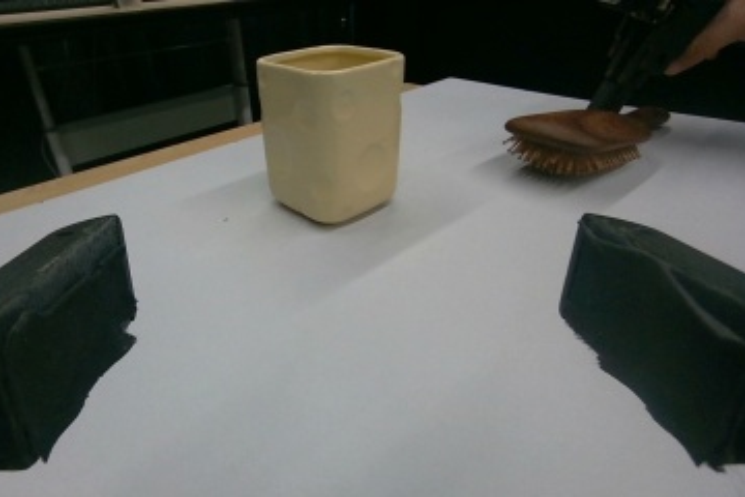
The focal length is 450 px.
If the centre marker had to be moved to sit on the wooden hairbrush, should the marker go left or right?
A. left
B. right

B. right

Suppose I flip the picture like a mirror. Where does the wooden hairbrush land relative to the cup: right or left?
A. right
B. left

B. left

